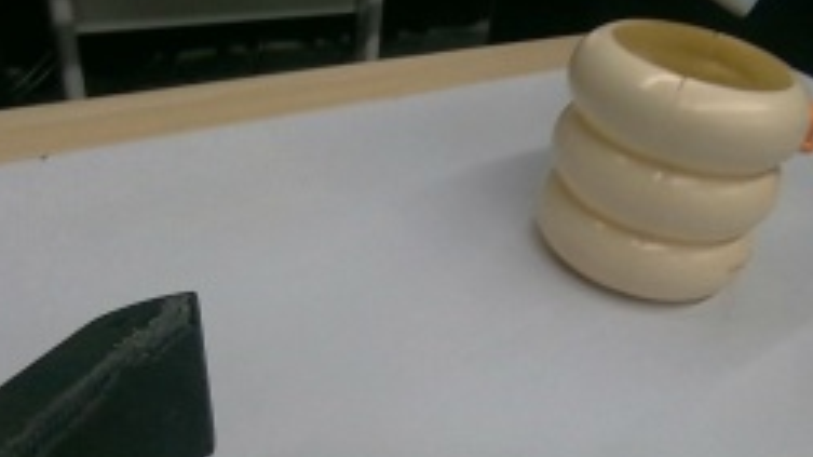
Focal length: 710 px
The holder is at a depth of 27 cm.
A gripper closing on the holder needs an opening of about 10 cm.
